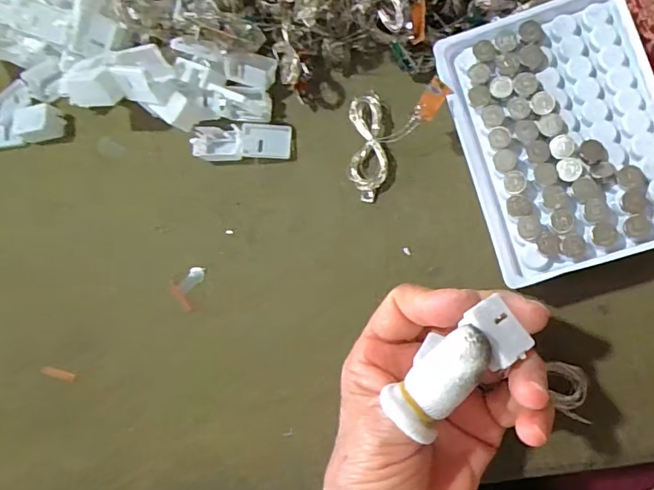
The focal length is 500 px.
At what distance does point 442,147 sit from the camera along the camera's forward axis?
0.902 ft

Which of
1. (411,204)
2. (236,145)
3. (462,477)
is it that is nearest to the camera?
(462,477)

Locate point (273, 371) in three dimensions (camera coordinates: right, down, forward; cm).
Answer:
(-2.8, 7.3, 29.9)

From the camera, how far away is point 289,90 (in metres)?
0.303

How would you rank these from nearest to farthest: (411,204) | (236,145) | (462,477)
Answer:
(462,477) < (411,204) < (236,145)

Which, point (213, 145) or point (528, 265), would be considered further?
point (213, 145)

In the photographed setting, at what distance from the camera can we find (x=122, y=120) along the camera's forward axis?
34.1 cm

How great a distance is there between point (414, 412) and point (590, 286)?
0.122m

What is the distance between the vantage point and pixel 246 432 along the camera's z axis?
0.298 m

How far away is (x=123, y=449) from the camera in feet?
1.061

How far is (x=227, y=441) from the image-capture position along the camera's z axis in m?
0.300

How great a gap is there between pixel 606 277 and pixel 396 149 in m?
0.134

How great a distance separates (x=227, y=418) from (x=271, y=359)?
41 mm

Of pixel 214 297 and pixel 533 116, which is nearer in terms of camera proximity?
pixel 533 116

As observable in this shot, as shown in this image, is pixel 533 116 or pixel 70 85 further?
pixel 70 85

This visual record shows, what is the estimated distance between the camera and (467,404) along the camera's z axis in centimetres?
22.1

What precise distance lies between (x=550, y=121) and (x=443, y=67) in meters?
0.061

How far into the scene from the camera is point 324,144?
0.979 ft

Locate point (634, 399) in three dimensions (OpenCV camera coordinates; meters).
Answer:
(0.154, 0.078, 0.226)

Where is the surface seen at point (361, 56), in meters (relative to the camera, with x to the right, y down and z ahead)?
(0.022, -0.111, 0.299)

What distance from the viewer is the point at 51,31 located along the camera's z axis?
334 millimetres

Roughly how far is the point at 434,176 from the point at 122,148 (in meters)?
0.194

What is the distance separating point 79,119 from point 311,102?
0.151m
